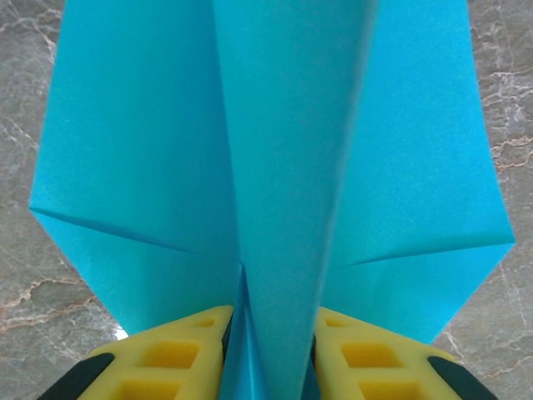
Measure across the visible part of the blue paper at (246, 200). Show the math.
Real span ≈ 12.3 cm
Opposite edges: (31, 200), (501, 200)
Apparent span = 501 - 31 = 470 px
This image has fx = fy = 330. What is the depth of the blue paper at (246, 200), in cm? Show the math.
Distance from the camera = focal length × real span / apparent span = 330 × 12.3 / 470 = 8.6 cm
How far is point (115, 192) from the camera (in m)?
0.079
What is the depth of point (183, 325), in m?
0.074
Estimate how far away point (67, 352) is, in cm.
9.1
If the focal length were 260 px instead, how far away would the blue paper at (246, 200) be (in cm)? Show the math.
Distance from the camera = focal length × real span / apparent span = 260 × 12.3 / 470 = 6.8 cm
